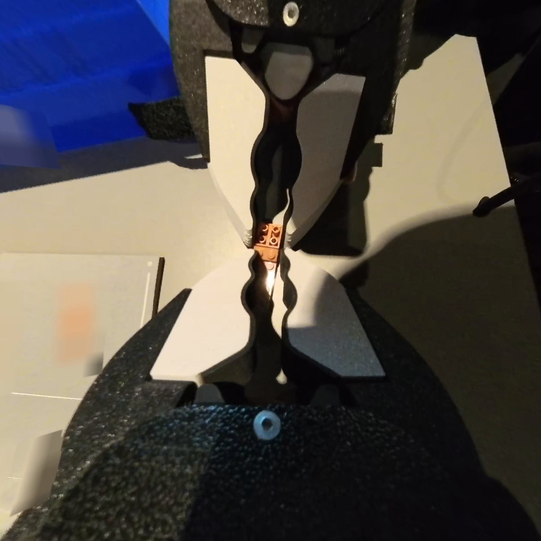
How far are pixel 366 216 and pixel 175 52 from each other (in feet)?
0.44

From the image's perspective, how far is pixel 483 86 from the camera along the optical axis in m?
0.17

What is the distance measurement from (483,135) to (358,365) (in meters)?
0.20

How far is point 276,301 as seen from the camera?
0.15m

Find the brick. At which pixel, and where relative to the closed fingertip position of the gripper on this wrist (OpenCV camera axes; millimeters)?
[270, 235], offset (1, -13, 8)

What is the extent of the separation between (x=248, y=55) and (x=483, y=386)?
0.21 metres

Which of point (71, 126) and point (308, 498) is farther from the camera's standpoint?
point (71, 126)

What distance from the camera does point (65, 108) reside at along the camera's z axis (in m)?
0.15

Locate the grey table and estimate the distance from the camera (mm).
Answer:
(88, 219), 175 mm

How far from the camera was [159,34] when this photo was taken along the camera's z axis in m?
0.12

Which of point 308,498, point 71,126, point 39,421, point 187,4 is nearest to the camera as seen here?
point 308,498

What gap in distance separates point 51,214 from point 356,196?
23.4cm

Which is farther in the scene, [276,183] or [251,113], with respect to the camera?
[276,183]

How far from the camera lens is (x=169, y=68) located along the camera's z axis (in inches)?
5.41

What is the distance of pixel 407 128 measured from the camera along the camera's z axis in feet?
0.55

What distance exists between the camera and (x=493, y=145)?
0.16 metres

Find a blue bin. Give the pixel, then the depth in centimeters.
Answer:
(73, 73), 13.2 centimeters

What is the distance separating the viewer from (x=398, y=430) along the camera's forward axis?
48 millimetres

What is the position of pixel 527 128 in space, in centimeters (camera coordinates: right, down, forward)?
(18.3, -10.1, 16.2)

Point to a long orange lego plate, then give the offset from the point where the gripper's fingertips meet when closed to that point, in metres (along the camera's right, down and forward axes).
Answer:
[270,257], offset (0.001, 0.002, 0.007)

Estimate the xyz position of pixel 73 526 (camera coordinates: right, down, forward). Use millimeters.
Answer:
(-32, 41, 37)

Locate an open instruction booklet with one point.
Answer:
(73,307)
